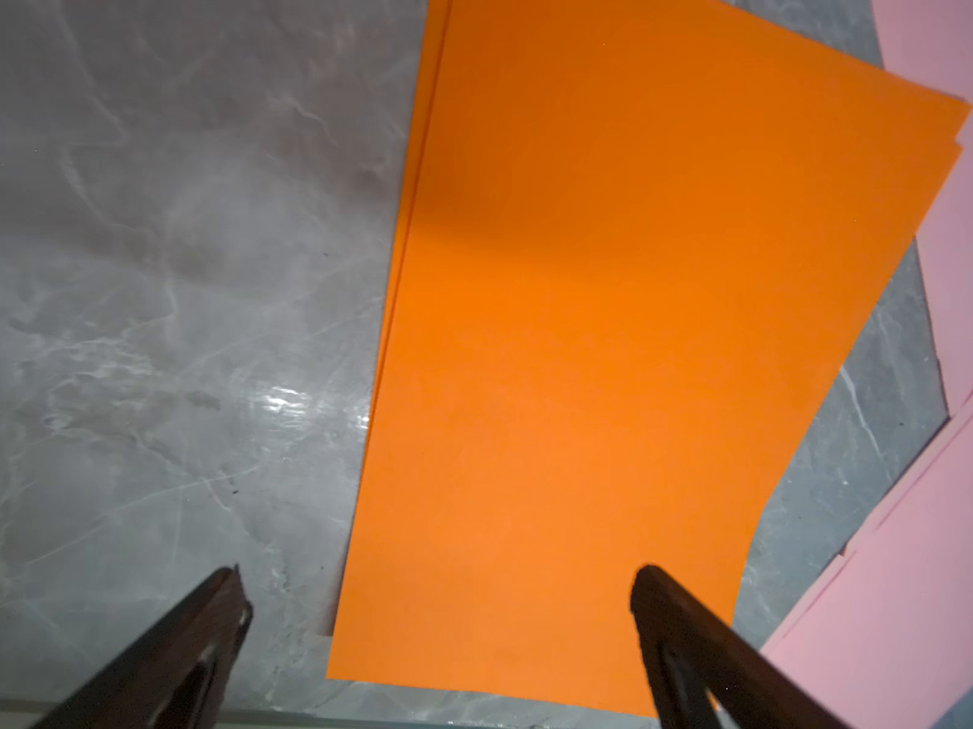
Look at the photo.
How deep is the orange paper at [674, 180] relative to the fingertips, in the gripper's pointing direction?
0.108 meters.
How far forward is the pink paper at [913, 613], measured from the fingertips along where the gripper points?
0.109 meters.
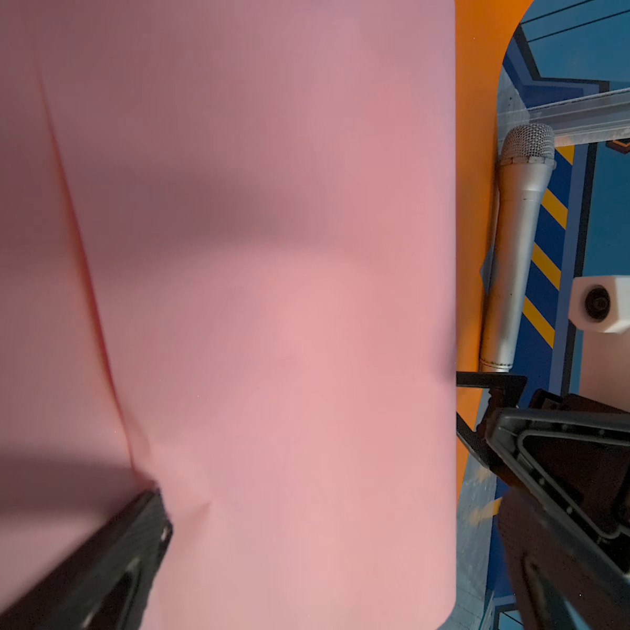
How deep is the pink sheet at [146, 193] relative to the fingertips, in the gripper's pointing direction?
0.025 meters.
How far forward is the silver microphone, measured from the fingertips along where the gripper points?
0.276 meters.
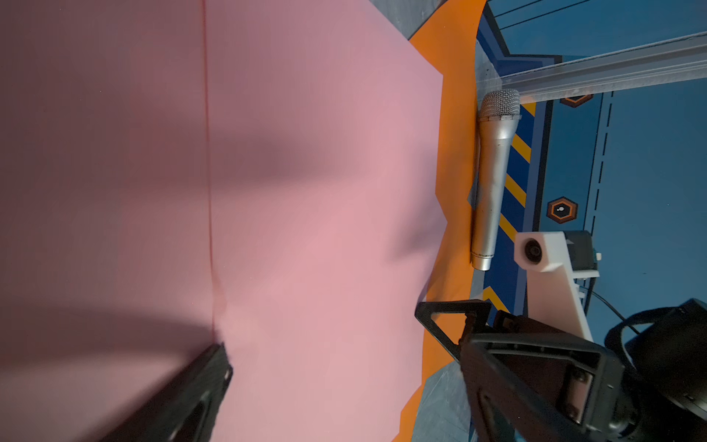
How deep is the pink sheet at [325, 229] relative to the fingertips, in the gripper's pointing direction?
0.052 meters.
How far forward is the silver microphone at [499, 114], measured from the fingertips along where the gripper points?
0.263 meters.
